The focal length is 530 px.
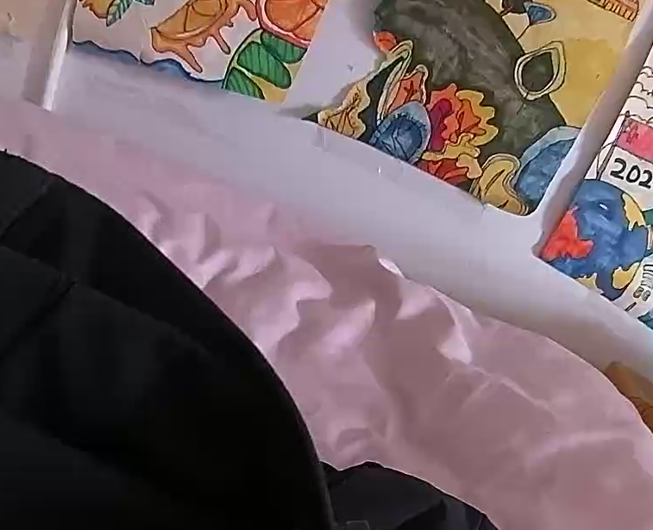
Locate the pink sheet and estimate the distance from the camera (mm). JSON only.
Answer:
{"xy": [538, 441], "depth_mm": 297}

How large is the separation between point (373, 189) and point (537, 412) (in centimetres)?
27.6

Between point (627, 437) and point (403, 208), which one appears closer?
point (627, 437)

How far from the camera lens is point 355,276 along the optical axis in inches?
16.69

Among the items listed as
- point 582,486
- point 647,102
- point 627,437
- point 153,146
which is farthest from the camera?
point 153,146

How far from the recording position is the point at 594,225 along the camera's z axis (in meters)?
0.481

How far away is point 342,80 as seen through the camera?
48.9 centimetres

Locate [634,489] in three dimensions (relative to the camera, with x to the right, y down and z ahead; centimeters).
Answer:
(19.4, 12.6, 26.3)

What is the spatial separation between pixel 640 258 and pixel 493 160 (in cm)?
18.3

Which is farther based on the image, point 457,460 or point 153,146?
point 153,146

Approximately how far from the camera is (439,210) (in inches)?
20.20

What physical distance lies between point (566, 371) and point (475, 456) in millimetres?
152

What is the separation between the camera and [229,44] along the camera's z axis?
48.6cm

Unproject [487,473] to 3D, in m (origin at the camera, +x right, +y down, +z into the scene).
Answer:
(0.094, 0.116, 0.275)

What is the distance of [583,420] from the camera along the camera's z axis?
1.066ft

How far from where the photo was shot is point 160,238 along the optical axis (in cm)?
36.6

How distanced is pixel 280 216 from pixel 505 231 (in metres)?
0.220

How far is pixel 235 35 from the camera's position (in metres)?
0.482
